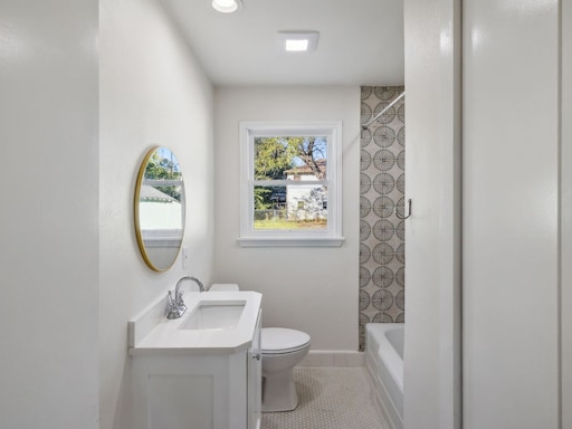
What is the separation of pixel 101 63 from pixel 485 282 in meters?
1.36

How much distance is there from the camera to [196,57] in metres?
2.40

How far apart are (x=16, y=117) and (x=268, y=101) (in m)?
2.68

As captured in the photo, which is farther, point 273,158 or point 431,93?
point 273,158

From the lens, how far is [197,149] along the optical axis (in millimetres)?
2438

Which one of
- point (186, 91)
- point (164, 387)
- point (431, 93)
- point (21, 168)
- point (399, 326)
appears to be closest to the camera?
point (21, 168)

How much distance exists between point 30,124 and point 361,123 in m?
2.78

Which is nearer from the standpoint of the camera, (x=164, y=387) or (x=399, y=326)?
(x=164, y=387)

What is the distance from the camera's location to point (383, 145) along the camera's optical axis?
2.98 m

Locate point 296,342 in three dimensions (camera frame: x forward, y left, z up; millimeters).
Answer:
(2373, -75, -876)

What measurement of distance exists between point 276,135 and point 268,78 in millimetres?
502

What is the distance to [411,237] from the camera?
4.47ft

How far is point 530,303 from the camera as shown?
70 cm

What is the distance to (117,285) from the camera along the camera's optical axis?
1.30 metres

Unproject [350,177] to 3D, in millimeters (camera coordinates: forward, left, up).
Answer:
(3012, -572, 335)

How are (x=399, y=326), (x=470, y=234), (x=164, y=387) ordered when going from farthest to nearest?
(x=399, y=326) → (x=164, y=387) → (x=470, y=234)

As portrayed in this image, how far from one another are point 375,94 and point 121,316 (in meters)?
2.62

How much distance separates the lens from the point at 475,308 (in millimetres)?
918

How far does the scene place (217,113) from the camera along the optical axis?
3.01 meters

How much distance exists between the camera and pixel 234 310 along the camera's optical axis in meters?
2.09

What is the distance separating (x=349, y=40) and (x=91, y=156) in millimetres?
1928

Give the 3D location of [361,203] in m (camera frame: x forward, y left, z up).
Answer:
(3.01, -0.67, 0.10)

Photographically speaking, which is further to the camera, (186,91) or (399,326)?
(399,326)
